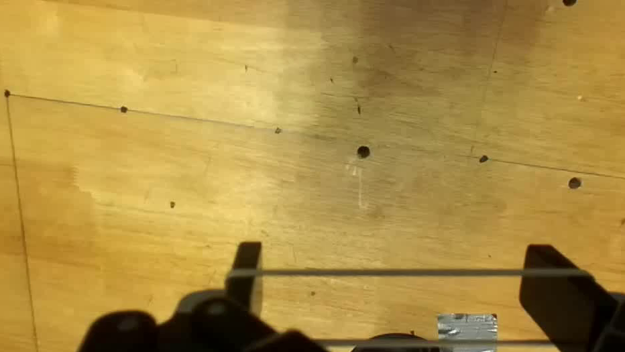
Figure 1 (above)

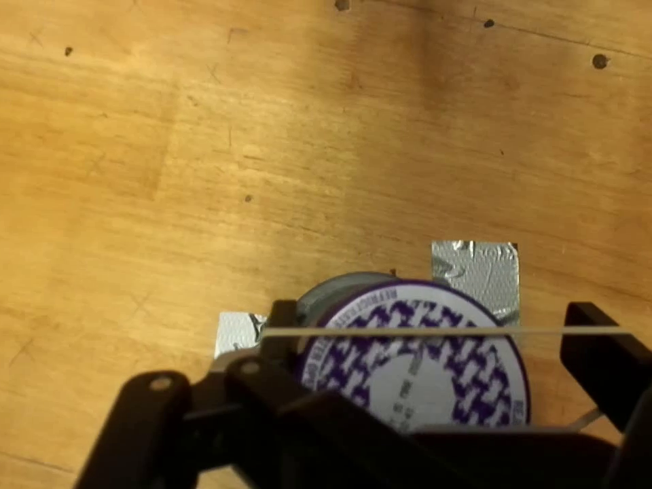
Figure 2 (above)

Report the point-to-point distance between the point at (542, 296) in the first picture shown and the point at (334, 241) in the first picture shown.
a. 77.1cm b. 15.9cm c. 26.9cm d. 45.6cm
c
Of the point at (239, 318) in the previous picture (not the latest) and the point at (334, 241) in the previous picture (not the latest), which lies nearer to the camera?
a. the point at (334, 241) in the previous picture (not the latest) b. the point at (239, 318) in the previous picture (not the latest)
b
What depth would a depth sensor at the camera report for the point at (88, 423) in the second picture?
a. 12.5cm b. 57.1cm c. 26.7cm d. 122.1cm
c
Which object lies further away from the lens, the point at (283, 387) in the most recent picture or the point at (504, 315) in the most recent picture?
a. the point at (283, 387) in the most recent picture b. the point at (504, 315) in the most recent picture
b
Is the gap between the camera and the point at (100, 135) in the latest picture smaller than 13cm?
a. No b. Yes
a
